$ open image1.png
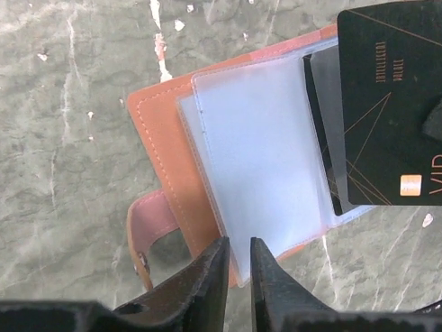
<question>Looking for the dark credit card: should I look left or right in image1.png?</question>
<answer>Right</answer>
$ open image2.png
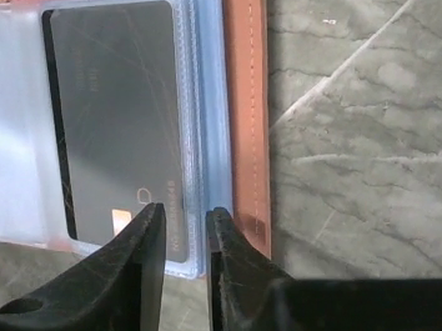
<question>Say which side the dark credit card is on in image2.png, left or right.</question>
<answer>Left</answer>
